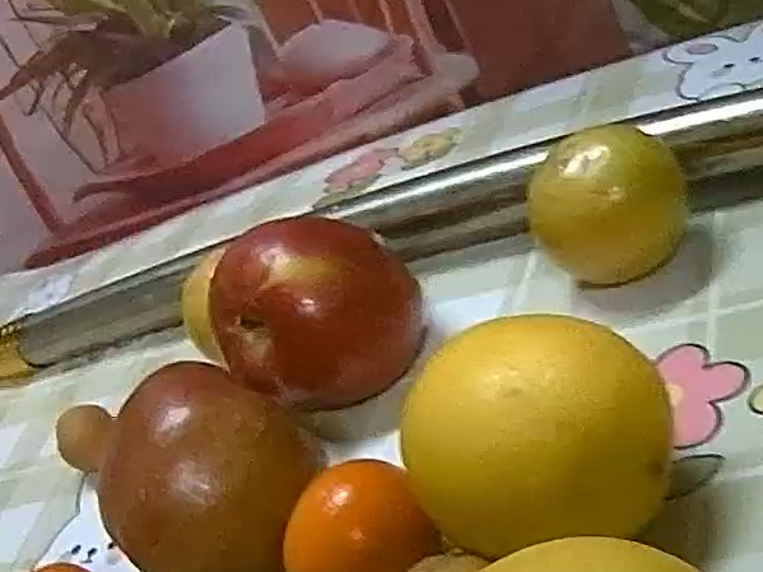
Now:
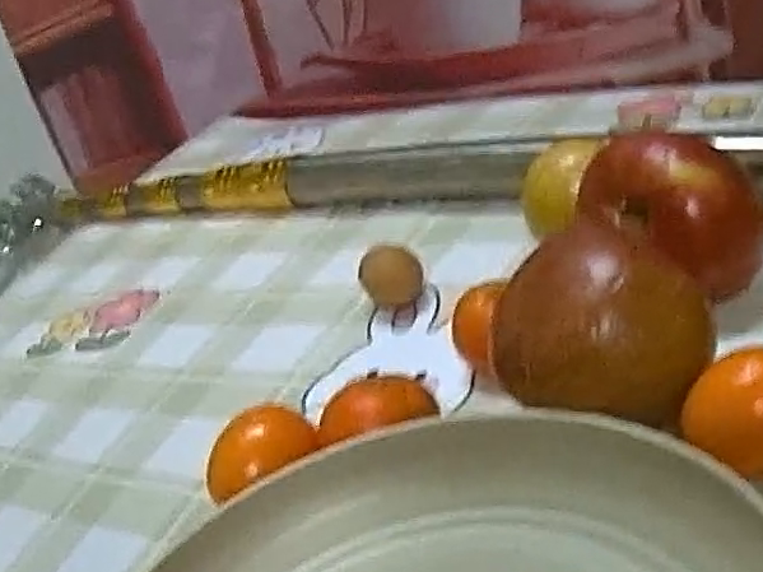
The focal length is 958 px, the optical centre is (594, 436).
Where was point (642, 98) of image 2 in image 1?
[354, 160]
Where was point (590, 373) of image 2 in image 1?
[168, 542]
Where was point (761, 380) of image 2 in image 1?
[352, 503]
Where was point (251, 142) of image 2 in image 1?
[18, 299]
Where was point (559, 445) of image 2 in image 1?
out of view
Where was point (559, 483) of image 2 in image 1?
out of view
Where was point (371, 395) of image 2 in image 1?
out of view
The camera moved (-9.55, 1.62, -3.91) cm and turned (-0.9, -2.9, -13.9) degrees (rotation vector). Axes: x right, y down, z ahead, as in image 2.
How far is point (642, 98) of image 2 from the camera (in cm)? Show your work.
In image 1: (354, 160)
Lens distortion: too large to triangulate
Depth ≈ 53.3 cm
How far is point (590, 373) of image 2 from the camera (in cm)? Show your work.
In image 1: (168, 542)
Lens distortion: too large to triangulate
Depth ≈ 27.0 cm
